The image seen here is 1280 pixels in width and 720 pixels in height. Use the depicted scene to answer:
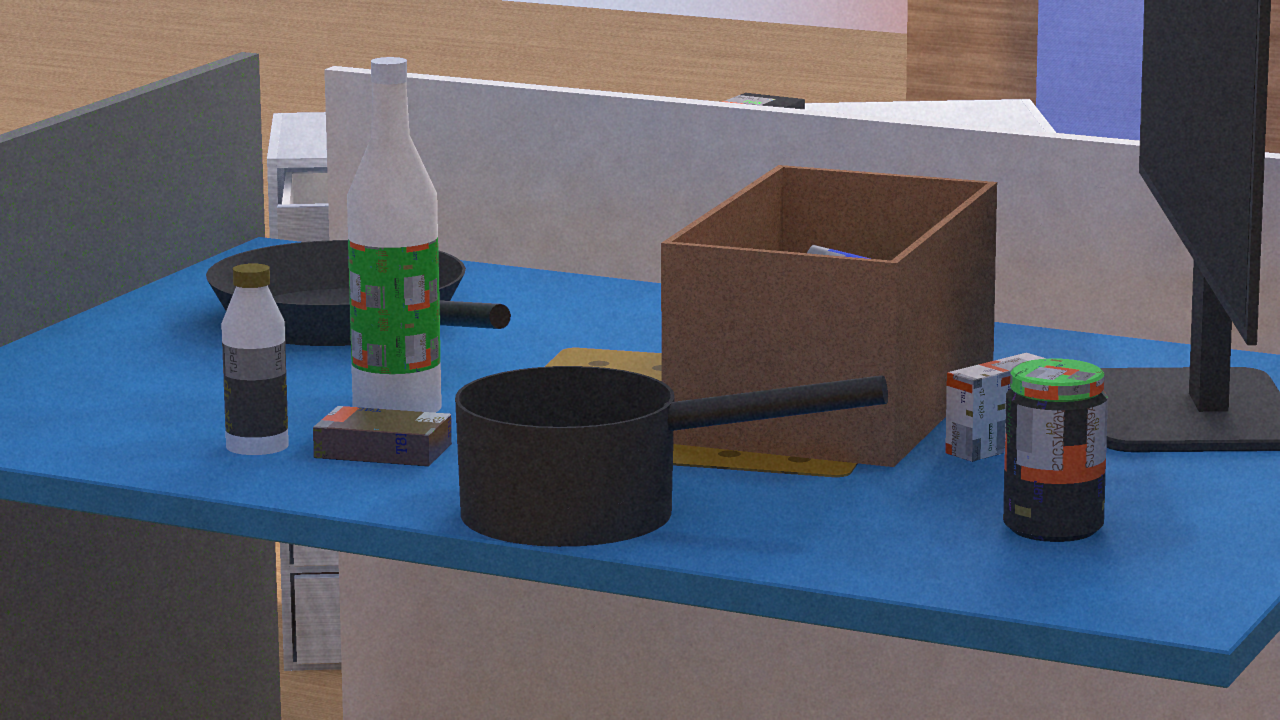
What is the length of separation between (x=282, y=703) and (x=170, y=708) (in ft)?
1.539

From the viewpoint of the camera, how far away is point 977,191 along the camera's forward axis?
127.55 inches

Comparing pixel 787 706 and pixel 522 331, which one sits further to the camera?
pixel 787 706

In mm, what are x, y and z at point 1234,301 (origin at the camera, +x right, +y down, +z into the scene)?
(461, -45, 2928)

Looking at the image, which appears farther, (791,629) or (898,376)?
(791,629)

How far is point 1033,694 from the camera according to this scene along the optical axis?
3.758m

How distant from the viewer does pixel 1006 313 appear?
366.7 centimetres

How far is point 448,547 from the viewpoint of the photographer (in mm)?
2900

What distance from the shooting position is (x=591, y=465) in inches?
112.28

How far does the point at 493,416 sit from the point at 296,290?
25.40 inches

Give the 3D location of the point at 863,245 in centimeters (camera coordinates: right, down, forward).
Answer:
(19.7, -10.1, 332.6)

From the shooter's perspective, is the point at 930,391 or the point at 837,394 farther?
the point at 930,391

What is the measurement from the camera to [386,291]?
10.375 feet

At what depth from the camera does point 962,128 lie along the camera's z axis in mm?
3641

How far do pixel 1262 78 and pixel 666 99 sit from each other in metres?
1.054

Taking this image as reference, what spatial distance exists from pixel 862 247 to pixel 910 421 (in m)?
0.286

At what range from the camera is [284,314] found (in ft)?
11.144
